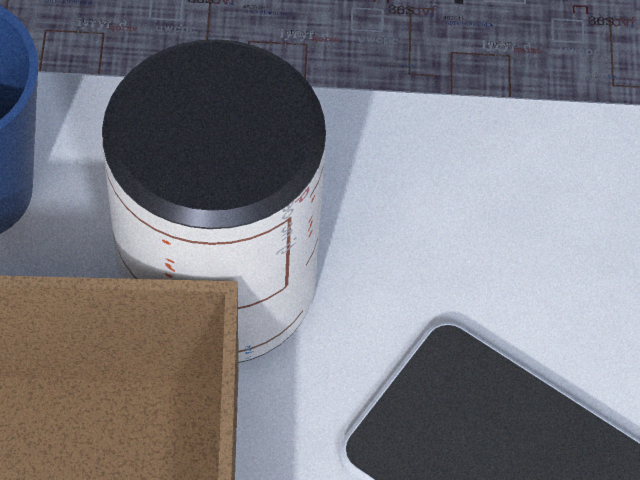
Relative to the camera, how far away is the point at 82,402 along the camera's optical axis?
0.671 m

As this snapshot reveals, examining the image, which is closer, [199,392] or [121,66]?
[199,392]

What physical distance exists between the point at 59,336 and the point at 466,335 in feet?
0.495

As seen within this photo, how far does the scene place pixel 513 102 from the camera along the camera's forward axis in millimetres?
746

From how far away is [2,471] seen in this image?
656 millimetres

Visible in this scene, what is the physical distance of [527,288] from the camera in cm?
70.4

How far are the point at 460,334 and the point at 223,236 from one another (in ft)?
0.417

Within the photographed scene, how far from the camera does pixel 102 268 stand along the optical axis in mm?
701

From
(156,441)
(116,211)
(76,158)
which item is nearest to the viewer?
(116,211)

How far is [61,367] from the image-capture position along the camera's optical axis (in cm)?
66.6

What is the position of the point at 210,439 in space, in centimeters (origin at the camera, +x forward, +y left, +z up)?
(66.5, 4.0, -7.2)

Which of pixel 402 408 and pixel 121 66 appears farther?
pixel 121 66

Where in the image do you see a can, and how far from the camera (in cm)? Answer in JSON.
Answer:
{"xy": [220, 179], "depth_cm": 59.4}

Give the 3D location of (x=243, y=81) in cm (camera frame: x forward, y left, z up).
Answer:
(61.3, 2.5, 5.3)

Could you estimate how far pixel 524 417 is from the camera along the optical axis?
66.8 cm

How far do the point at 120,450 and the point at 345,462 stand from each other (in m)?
0.081

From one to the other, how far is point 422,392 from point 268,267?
3.40 inches

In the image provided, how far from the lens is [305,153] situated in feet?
1.970
